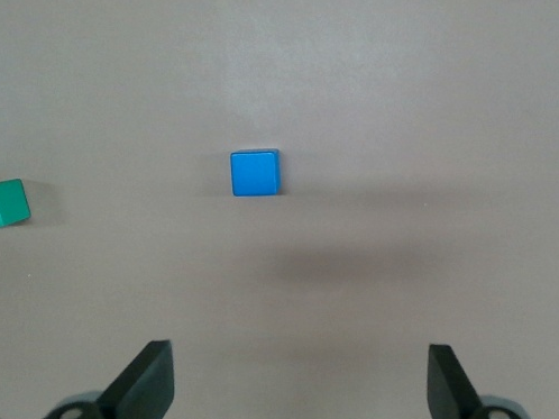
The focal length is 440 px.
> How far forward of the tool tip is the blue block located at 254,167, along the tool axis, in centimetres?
33.5 cm
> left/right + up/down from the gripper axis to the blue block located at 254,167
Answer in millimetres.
74 mm to the left, 52 mm up
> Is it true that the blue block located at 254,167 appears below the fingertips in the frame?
no
